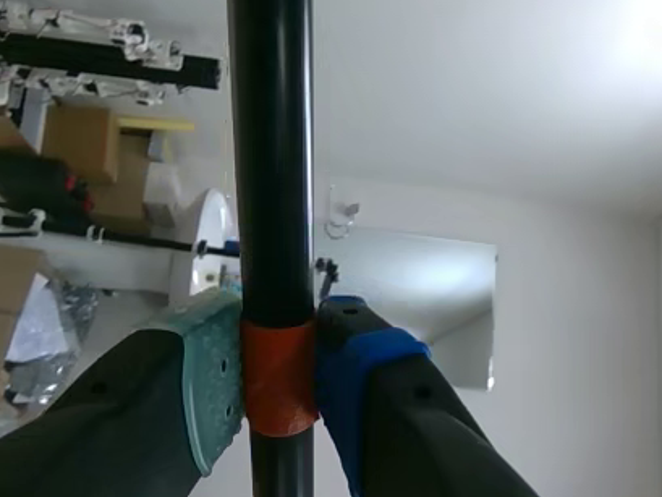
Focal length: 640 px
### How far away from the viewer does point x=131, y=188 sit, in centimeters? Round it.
243 centimeters or so.

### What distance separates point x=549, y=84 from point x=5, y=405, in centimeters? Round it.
~192 centimeters

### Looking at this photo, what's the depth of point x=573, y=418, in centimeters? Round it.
255 centimeters or so.

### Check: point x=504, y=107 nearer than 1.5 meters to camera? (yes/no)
No.

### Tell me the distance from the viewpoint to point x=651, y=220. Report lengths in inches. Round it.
Maybe 109 inches.

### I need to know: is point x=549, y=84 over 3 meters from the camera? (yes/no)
No.

